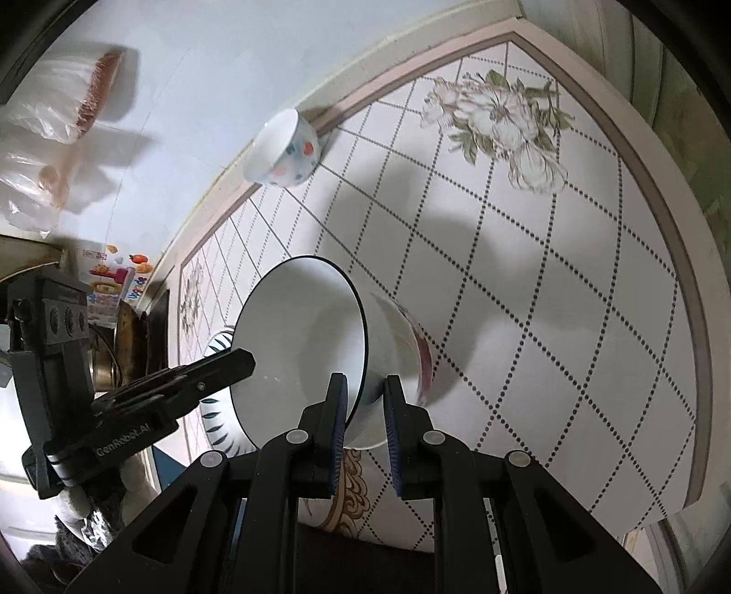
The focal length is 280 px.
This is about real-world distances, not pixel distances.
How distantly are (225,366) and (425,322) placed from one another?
0.147 meters

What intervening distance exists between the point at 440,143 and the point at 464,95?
0.071 m

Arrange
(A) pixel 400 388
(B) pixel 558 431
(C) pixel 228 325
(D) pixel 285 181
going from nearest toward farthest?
(A) pixel 400 388 < (B) pixel 558 431 < (D) pixel 285 181 < (C) pixel 228 325

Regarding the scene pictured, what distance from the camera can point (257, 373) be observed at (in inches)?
6.89

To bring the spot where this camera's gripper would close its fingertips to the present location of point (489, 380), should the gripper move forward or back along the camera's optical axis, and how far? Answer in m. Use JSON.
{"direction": "forward", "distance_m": 0.050}

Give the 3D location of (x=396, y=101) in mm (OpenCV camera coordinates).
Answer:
(36, -240, 266)

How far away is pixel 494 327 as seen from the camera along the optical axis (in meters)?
0.183

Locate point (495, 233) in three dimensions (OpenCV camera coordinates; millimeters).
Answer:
(96, -55, 191)

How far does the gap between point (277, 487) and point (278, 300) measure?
128mm

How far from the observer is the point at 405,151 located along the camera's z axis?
25.0 centimetres

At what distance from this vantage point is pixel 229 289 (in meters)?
0.417

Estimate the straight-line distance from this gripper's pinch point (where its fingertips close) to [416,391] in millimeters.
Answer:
40

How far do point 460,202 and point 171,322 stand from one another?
0.726m

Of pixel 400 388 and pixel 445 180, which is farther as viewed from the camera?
pixel 445 180

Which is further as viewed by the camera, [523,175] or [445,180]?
[445,180]

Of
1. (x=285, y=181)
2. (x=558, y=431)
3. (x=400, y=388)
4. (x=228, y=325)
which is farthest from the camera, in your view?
(x=228, y=325)

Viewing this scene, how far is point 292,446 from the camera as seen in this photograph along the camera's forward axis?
2.84 inches

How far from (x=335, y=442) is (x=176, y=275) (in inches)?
29.81

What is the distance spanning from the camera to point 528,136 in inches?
6.95

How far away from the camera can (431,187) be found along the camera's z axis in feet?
0.749

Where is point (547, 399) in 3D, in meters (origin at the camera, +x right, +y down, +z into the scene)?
(0.119, 0.060, 0.153)

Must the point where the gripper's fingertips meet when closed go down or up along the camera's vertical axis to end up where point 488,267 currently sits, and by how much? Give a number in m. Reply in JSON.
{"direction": "up", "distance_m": 0.065}

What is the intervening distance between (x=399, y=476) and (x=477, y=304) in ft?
0.496

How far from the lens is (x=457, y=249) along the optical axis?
0.682 feet

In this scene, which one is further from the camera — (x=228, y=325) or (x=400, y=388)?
(x=228, y=325)

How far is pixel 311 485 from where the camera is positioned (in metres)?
0.064

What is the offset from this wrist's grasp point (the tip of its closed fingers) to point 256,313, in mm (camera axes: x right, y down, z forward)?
(-70, -33, 41)
